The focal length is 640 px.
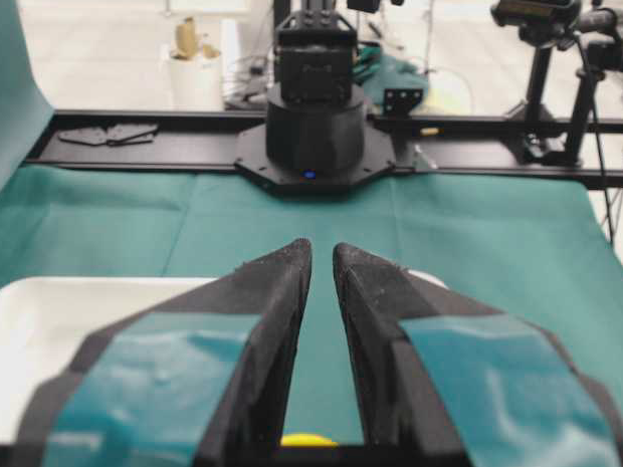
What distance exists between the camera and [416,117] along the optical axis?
0.88m

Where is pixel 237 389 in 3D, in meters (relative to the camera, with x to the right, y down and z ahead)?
(-0.010, 0.021, 0.085)

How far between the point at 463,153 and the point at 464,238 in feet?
0.62

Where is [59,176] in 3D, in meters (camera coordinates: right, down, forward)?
(-0.297, -0.068, 0.752)

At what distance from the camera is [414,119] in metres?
0.87

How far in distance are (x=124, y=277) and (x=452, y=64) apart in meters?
2.79

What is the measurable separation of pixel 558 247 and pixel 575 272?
0.04m

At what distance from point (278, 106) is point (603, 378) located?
16.41 inches

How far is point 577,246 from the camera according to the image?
676 millimetres

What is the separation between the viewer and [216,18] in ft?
10.64

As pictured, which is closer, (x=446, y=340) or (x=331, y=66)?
(x=446, y=340)

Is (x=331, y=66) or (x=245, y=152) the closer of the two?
(x=331, y=66)

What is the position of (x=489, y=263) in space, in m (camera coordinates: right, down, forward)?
(0.180, 0.030, 0.646)

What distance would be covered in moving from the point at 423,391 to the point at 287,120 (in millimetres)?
640

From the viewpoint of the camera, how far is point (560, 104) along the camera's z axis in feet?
3.51

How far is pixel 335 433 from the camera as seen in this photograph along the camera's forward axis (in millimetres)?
463

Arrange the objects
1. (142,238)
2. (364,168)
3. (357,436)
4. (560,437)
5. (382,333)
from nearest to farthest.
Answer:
(560,437) → (382,333) → (357,436) → (142,238) → (364,168)

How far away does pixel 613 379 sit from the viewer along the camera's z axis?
1.690 ft

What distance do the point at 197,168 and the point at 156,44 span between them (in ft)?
9.07

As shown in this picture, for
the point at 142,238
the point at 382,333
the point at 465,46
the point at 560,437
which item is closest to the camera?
the point at 560,437

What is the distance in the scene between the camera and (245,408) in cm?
8.8

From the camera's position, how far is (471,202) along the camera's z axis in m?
0.75
